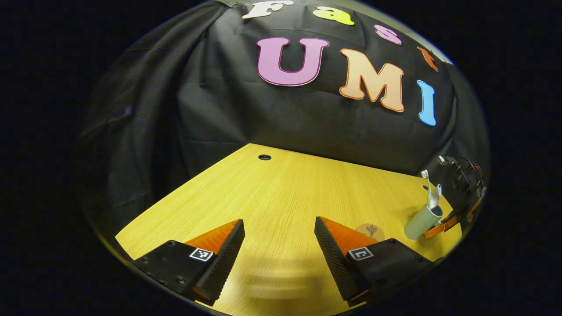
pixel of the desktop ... (281,193)
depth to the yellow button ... No yellow button in this image
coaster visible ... True
